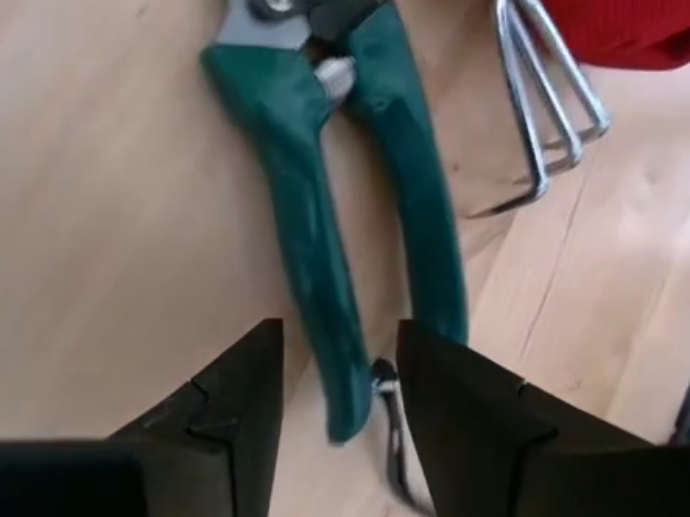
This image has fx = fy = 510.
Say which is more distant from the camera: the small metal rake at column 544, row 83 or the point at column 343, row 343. the small metal rake at column 544, row 83
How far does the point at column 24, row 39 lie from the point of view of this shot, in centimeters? 8.9 cm
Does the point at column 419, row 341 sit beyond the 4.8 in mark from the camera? no
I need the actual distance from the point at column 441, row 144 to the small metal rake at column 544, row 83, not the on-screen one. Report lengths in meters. 0.037 m
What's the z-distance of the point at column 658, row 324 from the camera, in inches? 8.8 in
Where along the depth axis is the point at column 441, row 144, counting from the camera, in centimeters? 14.8 cm
